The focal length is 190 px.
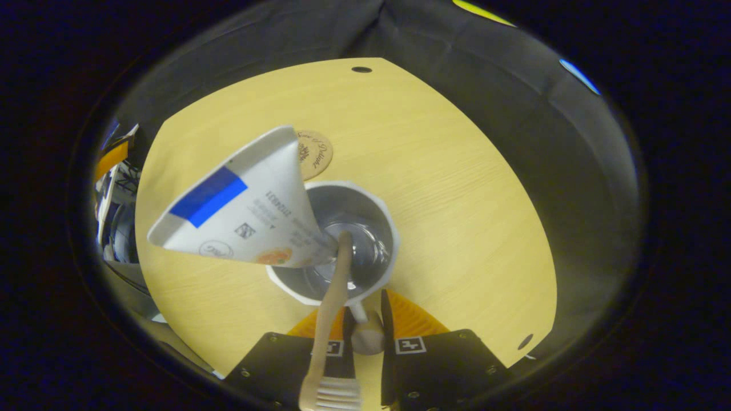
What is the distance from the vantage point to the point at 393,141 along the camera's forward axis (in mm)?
274

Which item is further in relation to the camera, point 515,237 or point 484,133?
point 484,133

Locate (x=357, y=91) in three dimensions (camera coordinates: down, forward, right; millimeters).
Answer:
(-295, 319, -19)

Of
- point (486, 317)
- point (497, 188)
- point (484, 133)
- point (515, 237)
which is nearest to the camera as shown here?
point (486, 317)

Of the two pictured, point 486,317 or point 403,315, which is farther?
point 486,317

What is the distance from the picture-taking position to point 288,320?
168 mm

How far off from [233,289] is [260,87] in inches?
20.24

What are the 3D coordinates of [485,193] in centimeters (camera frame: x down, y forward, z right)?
(-3.3, 26.4, 20.4)

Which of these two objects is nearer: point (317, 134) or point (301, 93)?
point (317, 134)

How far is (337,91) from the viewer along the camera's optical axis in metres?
0.31

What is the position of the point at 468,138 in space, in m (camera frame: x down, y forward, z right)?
(-0.166, 0.308, 0.209)

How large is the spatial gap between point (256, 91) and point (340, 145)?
1.108ft

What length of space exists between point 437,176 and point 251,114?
15.07 inches

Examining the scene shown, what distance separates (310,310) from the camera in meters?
0.18

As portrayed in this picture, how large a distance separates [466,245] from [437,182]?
11.3cm

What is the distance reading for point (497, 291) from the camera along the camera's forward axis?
0.20 m

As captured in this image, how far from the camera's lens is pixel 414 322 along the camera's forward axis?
0.09m

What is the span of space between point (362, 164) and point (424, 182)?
0.09 metres

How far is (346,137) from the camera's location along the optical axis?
26.6 centimetres

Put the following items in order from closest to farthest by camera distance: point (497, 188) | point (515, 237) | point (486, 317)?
1. point (486, 317)
2. point (515, 237)
3. point (497, 188)

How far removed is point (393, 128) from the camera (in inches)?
11.24

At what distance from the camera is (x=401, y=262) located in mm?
211

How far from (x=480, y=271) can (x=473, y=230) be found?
71mm
